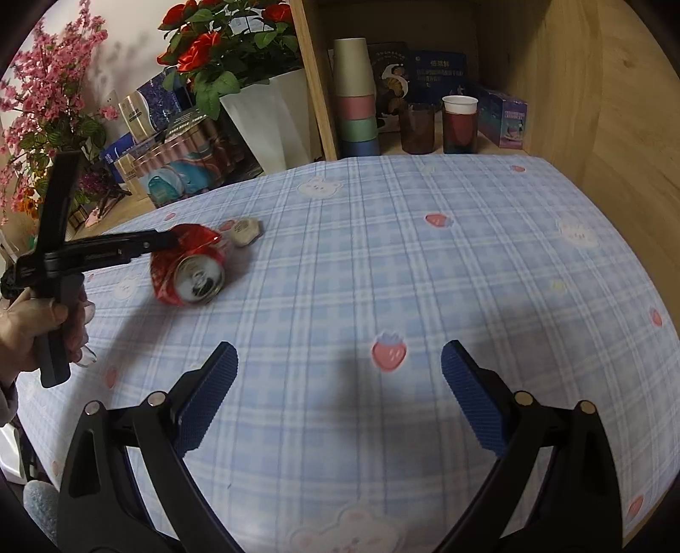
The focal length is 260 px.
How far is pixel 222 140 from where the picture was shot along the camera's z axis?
0.466m

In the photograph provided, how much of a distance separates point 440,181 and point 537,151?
29.7cm

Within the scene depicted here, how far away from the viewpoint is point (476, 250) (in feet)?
0.752

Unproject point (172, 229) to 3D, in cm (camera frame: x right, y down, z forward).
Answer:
(-19.0, -5.0, 25.0)

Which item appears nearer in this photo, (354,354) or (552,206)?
(354,354)

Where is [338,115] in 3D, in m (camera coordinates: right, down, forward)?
(-0.004, -0.262, 0.381)

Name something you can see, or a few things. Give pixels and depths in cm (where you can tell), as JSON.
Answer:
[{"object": "wooden wall", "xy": [616, 127]}, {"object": "blue checked tablecloth", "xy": [425, 277], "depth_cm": 21.9}]

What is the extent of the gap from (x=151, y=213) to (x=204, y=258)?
384mm

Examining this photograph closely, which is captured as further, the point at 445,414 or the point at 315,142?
the point at 315,142

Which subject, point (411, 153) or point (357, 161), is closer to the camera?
point (357, 161)

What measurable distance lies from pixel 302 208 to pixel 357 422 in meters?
0.256

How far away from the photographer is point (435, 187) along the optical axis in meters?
0.313

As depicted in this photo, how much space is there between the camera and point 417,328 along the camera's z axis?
0.188m

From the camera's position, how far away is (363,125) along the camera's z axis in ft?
1.297

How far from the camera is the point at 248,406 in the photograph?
0.164 m

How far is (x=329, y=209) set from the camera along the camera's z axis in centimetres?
31.3

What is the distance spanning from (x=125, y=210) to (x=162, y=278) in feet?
2.258

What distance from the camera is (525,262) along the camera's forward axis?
20.8 cm
